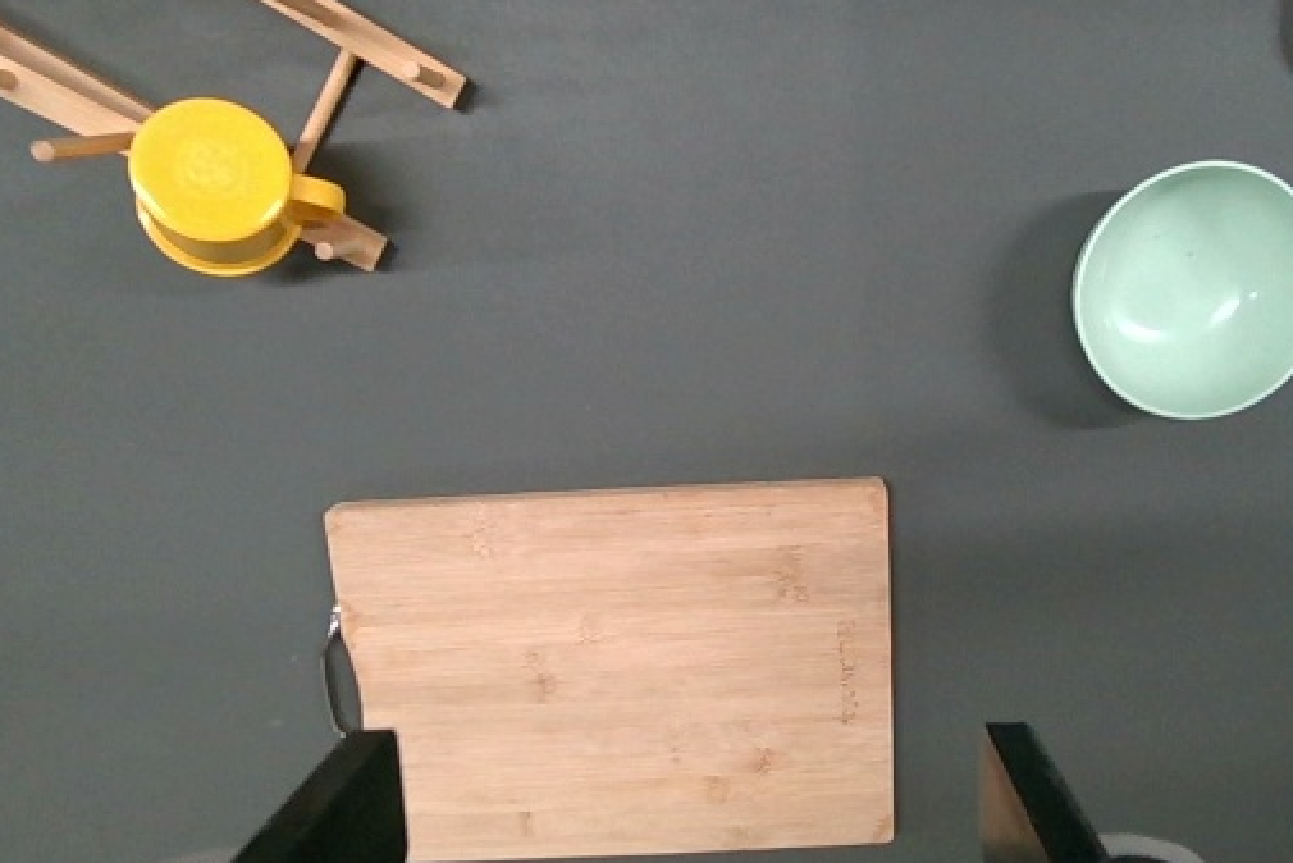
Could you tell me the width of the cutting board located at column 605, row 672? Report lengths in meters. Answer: About 0.324 meters.
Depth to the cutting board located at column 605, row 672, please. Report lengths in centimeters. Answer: About 60.1 centimeters.
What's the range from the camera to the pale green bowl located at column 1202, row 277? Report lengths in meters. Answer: About 0.552 meters.
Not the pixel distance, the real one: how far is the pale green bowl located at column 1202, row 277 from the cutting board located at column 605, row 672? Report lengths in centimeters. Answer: About 41.5 centimeters.
